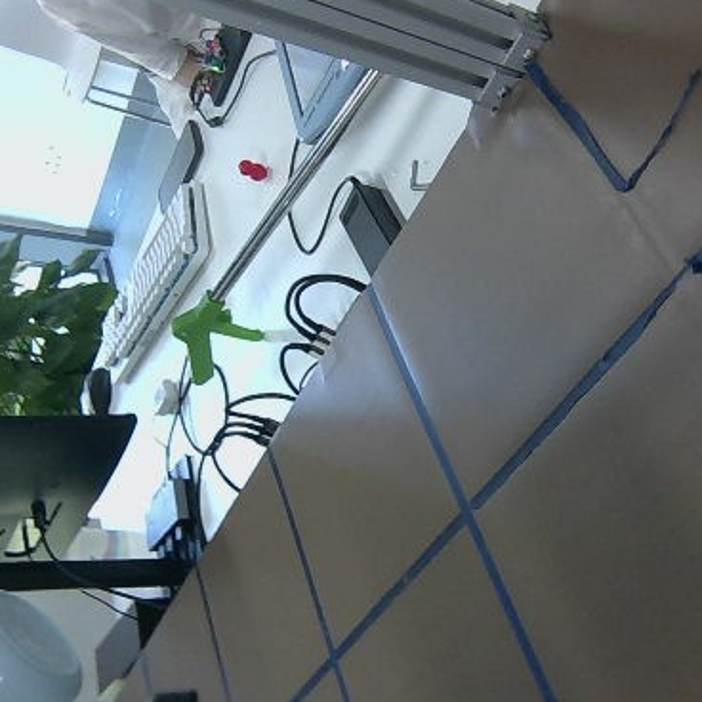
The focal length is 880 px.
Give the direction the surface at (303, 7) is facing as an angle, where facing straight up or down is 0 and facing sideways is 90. 89 deg
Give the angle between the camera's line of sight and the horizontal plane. 28 deg
